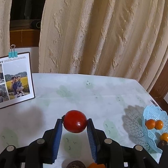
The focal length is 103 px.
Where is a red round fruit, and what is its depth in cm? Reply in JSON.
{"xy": [75, 121], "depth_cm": 11.2}
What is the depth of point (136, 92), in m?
0.467
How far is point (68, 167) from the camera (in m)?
0.166
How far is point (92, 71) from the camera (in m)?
0.637
